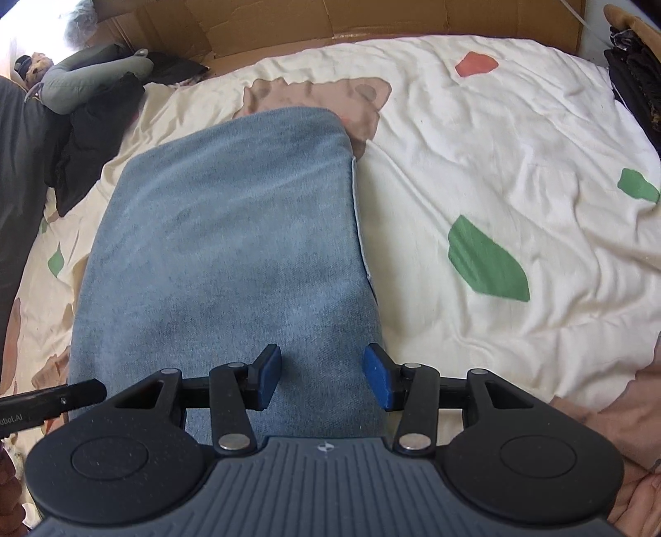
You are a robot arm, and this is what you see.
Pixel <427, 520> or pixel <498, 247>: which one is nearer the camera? pixel <427, 520>
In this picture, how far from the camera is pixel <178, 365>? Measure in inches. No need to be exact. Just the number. 7
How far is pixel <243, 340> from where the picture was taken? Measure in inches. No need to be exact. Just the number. 7
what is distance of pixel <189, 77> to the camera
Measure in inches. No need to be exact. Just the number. 19
